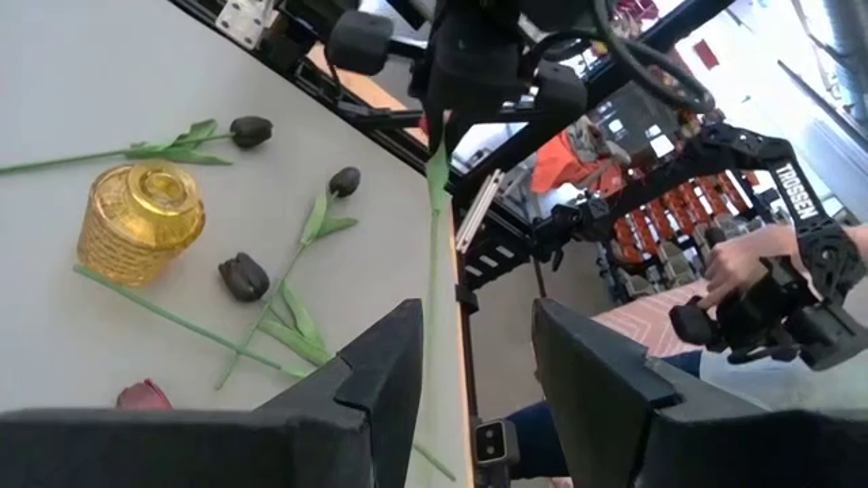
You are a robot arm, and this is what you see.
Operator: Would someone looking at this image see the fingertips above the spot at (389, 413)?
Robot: yes
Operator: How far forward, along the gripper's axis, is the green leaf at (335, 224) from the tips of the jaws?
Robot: 41.6 centimetres
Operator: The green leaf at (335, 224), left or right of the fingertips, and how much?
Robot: left by 13.5 centimetres
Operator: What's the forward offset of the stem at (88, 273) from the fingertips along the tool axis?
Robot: 20.1 centimetres
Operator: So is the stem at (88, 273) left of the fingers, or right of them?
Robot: left
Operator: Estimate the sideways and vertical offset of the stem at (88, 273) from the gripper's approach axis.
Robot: left by 27.1 centimetres and down by 7.3 centimetres
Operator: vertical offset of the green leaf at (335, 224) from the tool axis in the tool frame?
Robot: down by 10.0 centimetres
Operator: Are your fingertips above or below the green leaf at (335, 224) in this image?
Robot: below
